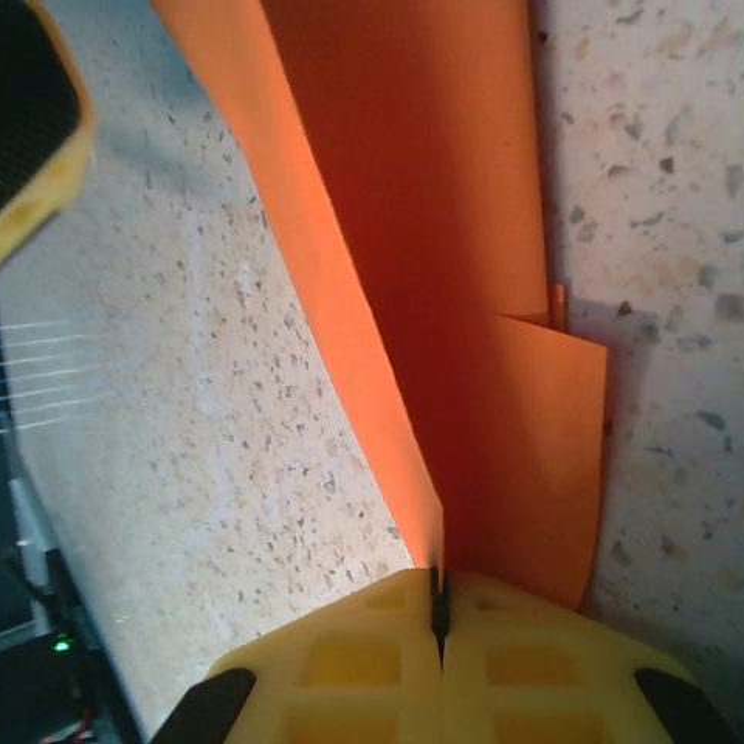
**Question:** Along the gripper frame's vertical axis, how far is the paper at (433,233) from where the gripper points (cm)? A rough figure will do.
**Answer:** 5 up

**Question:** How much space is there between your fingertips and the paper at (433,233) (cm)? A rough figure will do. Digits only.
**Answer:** 6

